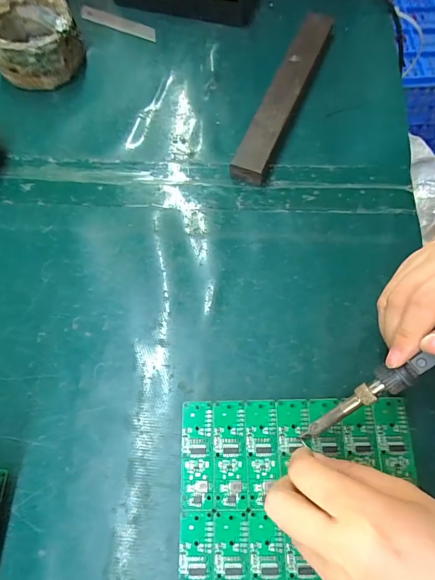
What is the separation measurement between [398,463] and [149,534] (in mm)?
169

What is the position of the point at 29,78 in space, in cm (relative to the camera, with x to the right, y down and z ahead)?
(-18.1, -19.9, 38.0)

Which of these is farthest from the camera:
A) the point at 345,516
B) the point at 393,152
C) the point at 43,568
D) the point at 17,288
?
the point at 393,152

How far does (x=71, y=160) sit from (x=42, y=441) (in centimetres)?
25.2

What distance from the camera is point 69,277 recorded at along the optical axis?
0.985ft

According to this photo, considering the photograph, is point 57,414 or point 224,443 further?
point 57,414

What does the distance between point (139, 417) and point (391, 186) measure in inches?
11.29

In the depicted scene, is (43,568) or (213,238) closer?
(43,568)

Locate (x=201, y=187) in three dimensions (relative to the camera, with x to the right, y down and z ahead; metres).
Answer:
(-0.014, -0.088, 0.335)

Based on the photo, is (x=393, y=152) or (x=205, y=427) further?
(x=393, y=152)

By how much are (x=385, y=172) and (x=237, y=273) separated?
6.56 inches

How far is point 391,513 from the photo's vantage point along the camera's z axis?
0.478 feet

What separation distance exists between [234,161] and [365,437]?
0.807 feet

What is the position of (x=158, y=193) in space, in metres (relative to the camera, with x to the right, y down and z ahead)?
(-0.052, -0.083, 0.334)

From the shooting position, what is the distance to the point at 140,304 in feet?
0.941

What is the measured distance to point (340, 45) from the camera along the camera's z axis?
1.334ft

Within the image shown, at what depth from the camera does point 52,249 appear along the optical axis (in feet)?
1.021

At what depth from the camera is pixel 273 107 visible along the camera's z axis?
355 mm

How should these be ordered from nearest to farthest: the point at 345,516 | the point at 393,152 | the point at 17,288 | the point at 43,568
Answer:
the point at 345,516, the point at 43,568, the point at 17,288, the point at 393,152

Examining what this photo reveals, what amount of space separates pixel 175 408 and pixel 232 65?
0.355 meters

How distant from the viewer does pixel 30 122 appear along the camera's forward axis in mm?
375

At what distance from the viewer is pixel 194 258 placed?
0.303 m

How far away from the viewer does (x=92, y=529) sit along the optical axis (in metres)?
0.213
